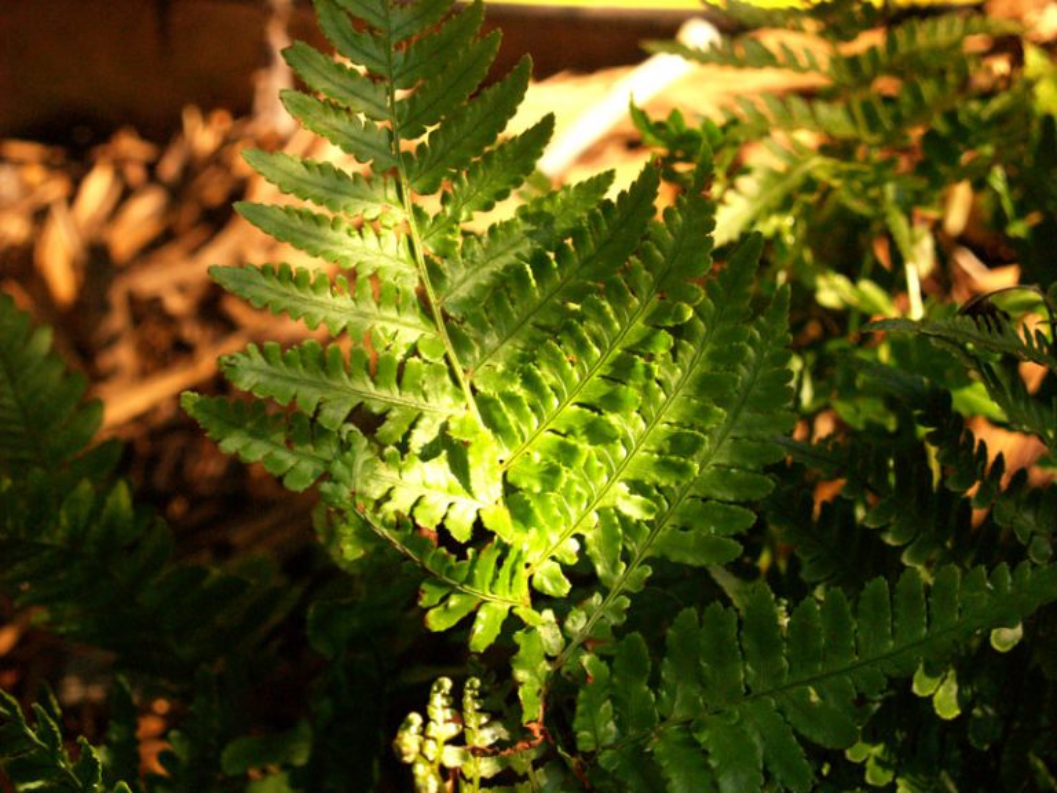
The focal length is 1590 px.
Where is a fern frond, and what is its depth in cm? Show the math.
Location: (714, 456)
Edge pixels: (571, 654), (783, 293)
Size in the image = √((783 - 571)² + (654 - 293)²) = 419 px
Real size ≈ 13.0 cm
Distance = focal length × real size / size in the image = 1590 × 13.0 / 419 = 49.3 cm
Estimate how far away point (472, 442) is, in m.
0.497
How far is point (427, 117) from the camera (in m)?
0.502
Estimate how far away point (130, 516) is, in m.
0.622
